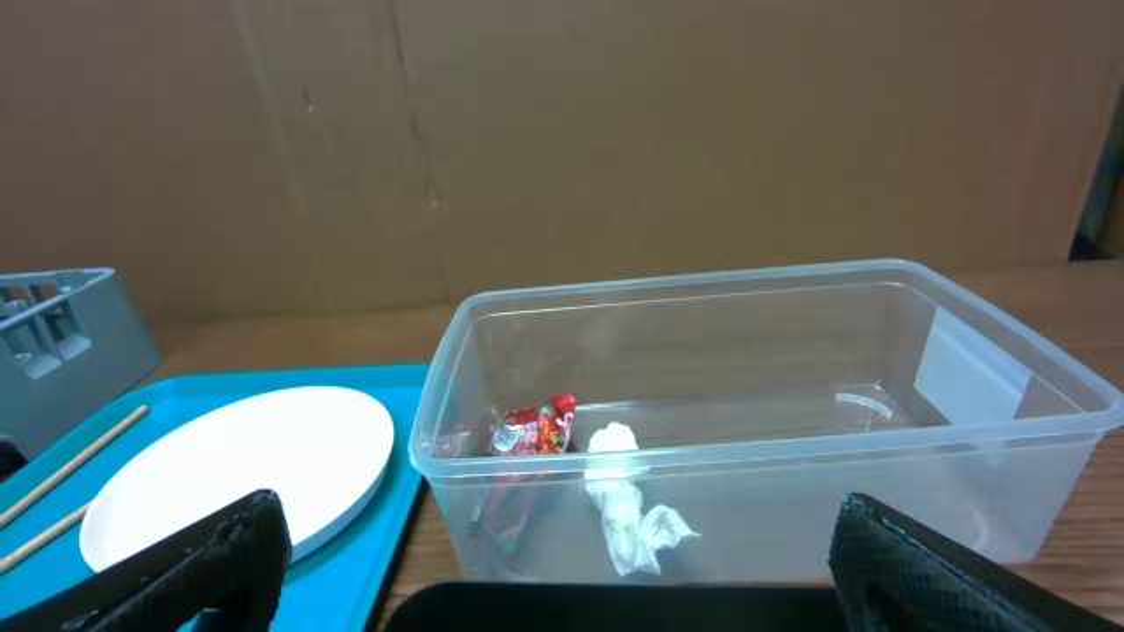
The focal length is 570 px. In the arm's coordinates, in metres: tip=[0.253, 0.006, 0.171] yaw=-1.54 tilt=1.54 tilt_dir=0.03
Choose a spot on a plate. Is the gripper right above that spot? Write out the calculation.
Plate: pixel (299, 441)
Spot straight below the gripper: below the picture
Error right in the picture ≈ -0.212 m
Error up in the picture ≈ 0.268 m
Picture right, in the arm's axes = (cos(yaw), sin(yaw)) = (cos(-1.54), sin(-1.54)) = (0.031, -1.000)
Picture up, in the arm's axes = (-sin(yaw), cos(yaw)) = (1.000, 0.031)
Move = error right · picture right + error up · picture up = -0.212 · (0.031, -1.000) + 0.268 · (1.000, 0.031) = (0.261, 0.220) m
New position = tip + move = (0.253, 0.006) + (0.261, 0.220) = (0.514, 0.226) m
Length of the move = √(0.261² + 0.220²) = 0.341 m
Lined up (within 0.02 m)? 0.341 ≥ 0.02, so no
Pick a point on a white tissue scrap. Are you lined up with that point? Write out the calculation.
White tissue scrap: pixel (654, 532)
Spot straight below the gripper: below the picture
Error right in the picture ≈ 0.033 m
Error up in the picture ≈ 0.133 m
Picture right, in the arm's axes = (cos(yaw), sin(yaw)) = (cos(-1.54), sin(-1.54)) = (0.031, -1.000)
Picture up, in the arm's axes = (-sin(yaw), cos(yaw)) = (1.000, 0.031)
Move = error right · picture right + error up · picture up = 0.033 · (0.031, -1.000) + 0.133 · (1.000, 0.031) = (0.134, -0.029) m
New position = tip + move = (0.253, 0.006) + (0.134, -0.029) = (0.387, -0.023) m
Length of the move = √(0.134² + (-0.029)²) = 0.137 m
Lined up (within 0.02 m)? 0.137 ≥ 0.02, so no
